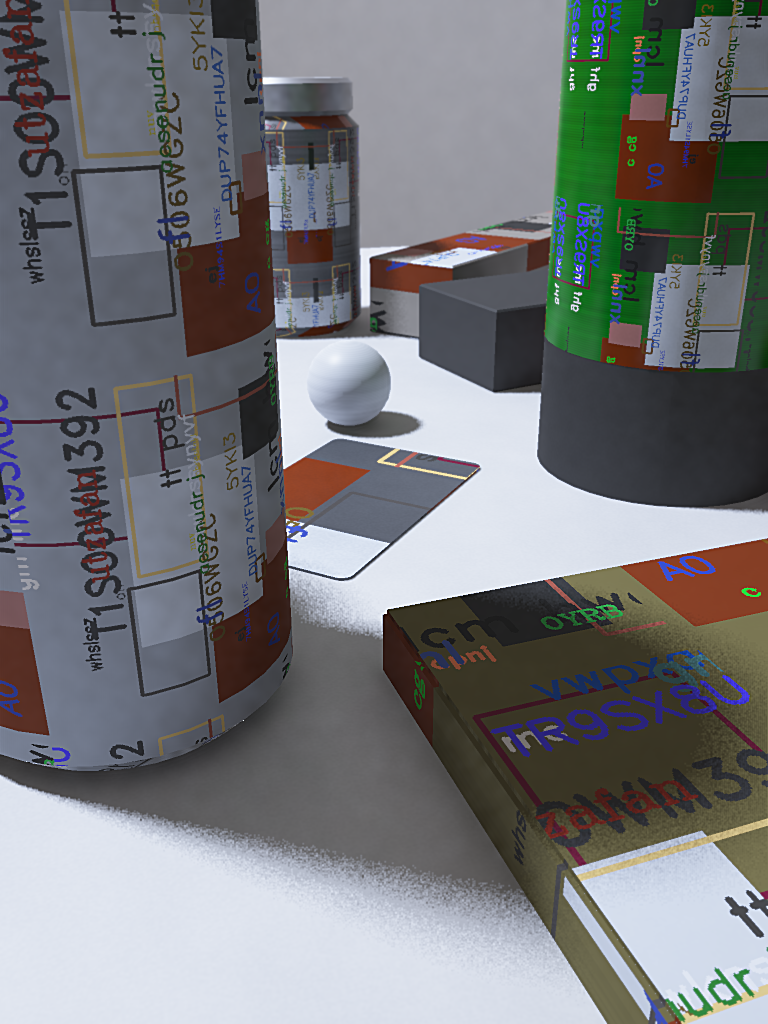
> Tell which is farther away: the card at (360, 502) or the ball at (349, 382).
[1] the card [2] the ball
[2]
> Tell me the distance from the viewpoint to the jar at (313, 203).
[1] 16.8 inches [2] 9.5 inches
[1]
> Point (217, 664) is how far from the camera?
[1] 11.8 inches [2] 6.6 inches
[2]
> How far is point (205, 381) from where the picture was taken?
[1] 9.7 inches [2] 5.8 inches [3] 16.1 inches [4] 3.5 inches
[2]
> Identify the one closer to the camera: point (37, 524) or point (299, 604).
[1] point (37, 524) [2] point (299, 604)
[1]
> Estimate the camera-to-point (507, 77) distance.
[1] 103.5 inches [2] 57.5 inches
[1]
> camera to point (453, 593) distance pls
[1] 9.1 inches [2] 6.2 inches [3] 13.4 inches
[1]
